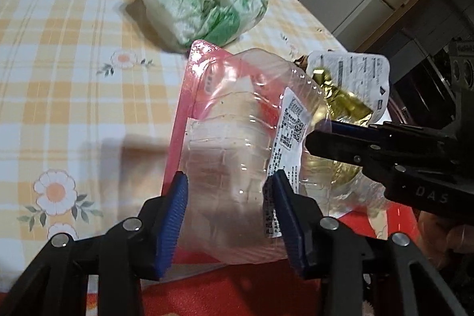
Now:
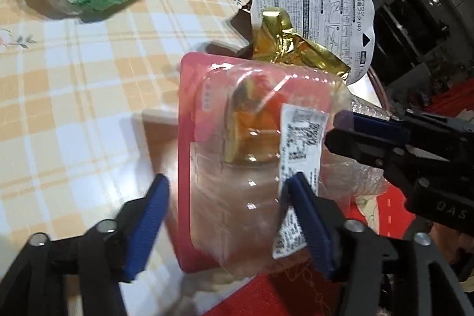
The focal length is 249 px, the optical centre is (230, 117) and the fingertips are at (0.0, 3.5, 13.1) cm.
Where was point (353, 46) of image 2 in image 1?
[372, 95]
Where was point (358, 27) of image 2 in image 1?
[377, 81]
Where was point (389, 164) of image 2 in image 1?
[367, 159]
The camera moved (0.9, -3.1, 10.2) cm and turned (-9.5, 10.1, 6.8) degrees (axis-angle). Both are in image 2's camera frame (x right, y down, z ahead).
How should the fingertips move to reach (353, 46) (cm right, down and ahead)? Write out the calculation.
Same point in image 1: (372, 95)
Lens distortion: too large to triangulate
Estimated depth ~ 23.9 cm
Right of the camera ~ 13.4 cm
Down from the camera ~ -7.8 cm
Offset = (right, down, depth) - fingertips = (13.4, -7.8, 23.9) - (0.0, 3.5, 13.1) = (13.4, -11.3, 10.8) cm
Between the fingers? no
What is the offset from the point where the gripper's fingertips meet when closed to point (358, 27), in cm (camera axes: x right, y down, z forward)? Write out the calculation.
Same point in image 1: (377, 81)
Lens distortion: too large to triangulate
Estimated depth ~ 23.2 cm
Right of the camera ~ 14.0 cm
Down from the camera ~ -9.8 cm
Offset = (right, down, depth) - fingertips = (14.0, -9.8, 23.2) - (0.0, 3.5, 13.1) = (14.0, -13.3, 10.1) cm
Between the fingers? no
